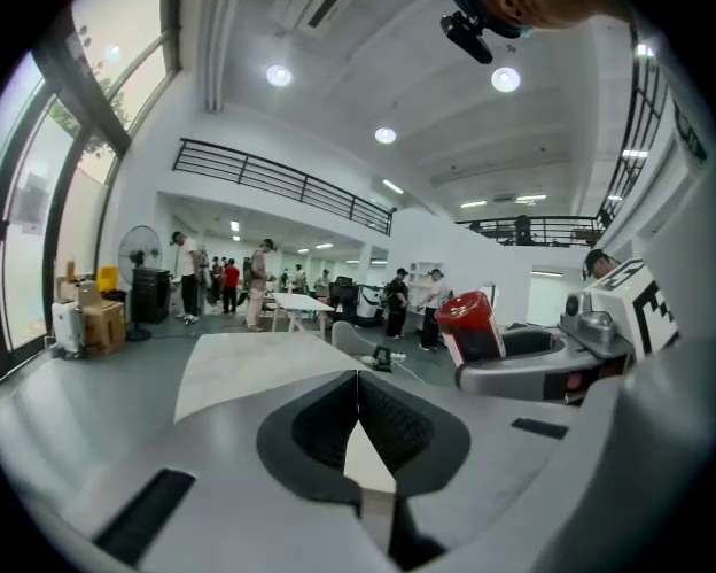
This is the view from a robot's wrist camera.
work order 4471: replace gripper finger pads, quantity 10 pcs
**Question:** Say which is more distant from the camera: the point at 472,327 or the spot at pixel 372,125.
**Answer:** the spot at pixel 372,125

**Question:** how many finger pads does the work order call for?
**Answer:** the work order calls for 10 pcs.

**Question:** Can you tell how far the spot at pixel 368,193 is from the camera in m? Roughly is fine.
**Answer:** 5.2 metres

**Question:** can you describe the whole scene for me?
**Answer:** it's a wide fisheye view of a bright, white-walled hall with a high ceiling and an upper level behind black railings. several people are standing around in the background near tables and equipment, and there are tall windows on the left. gray gripper parts with black pads fill the foreground, with a red-topped object held by another gripper on the right.

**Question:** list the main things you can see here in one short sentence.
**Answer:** there are gripper jaws, white tables, a standing fan, cardboard boxes, a red object, ceiling lights, black railings and several people.

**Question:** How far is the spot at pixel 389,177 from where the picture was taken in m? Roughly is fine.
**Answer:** 5.4 metres

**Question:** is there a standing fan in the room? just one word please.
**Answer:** yes

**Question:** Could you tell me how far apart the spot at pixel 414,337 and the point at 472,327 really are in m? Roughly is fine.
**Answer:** 4.5 metres

